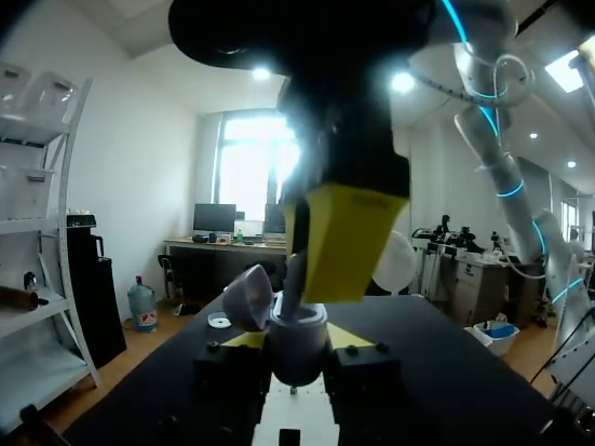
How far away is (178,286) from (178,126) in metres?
1.927

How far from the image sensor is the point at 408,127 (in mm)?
2837

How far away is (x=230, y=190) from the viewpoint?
3045 millimetres

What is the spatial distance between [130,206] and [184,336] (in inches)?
77.80

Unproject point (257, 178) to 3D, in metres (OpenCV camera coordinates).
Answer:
(-0.532, -0.596, 2.975)

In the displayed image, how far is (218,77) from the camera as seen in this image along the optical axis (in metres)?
2.006

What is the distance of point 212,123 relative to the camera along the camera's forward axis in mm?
2949

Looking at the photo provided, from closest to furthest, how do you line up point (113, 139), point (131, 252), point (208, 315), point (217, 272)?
point (208, 315) → point (113, 139) → point (131, 252) → point (217, 272)

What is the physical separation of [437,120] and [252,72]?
239.5cm

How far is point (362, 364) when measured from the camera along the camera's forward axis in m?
0.063

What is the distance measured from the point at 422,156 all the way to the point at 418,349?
3.044 m

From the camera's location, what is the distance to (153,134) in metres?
1.974

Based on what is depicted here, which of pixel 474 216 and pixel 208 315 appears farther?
pixel 474 216

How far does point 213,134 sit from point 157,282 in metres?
2.133

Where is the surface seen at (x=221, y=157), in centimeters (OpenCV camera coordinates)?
(-107.2, -95.3, 303.2)

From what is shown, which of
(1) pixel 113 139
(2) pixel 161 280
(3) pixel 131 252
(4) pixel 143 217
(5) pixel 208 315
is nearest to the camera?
(5) pixel 208 315

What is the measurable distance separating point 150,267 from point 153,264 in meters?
0.061

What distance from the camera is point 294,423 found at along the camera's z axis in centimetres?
19.0

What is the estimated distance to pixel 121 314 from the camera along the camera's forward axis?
1549mm

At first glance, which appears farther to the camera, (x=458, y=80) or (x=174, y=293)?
(x=174, y=293)

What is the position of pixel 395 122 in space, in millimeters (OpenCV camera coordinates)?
(1390, -1454, 2807)

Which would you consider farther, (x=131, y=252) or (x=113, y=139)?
(x=131, y=252)

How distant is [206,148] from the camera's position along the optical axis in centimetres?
296.0
